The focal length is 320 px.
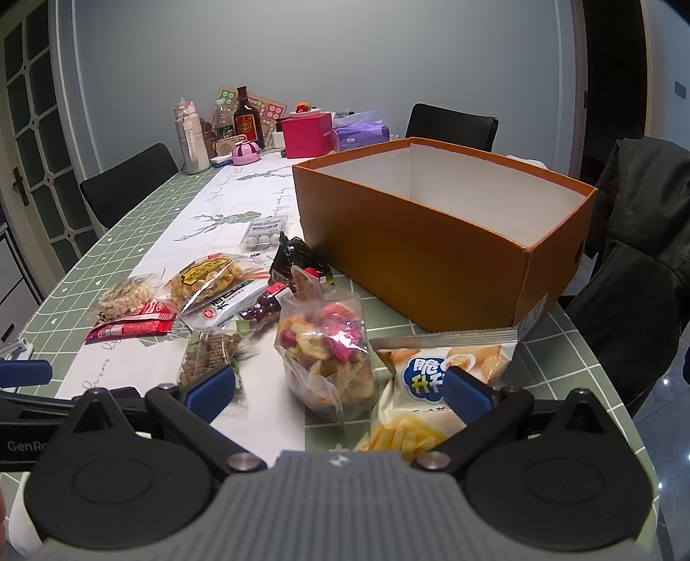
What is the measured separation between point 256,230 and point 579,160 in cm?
314.7

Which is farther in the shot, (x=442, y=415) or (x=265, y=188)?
(x=265, y=188)

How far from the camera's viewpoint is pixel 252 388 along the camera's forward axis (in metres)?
0.253

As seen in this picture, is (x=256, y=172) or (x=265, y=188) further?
(x=256, y=172)

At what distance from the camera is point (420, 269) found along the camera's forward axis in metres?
0.259

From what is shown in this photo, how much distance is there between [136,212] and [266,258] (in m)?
0.547

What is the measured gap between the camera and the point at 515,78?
95.2 cm

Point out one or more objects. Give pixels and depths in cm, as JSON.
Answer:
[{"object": "orange box", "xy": [431, 255], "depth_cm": 24.1}]

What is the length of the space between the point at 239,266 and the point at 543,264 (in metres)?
0.309

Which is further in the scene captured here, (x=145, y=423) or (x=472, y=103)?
(x=472, y=103)

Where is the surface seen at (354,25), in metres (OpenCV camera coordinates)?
(0.047, -0.934, 0.851)

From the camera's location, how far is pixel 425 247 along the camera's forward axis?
9.59 inches

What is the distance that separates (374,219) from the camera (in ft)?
0.921

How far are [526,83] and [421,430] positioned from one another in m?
1.419

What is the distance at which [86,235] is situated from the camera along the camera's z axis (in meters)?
1.351

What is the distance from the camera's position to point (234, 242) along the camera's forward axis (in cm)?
46.9

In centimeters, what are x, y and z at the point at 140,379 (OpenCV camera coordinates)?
(-19.5, 8.6, 26.4)

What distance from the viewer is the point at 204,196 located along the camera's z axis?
694mm
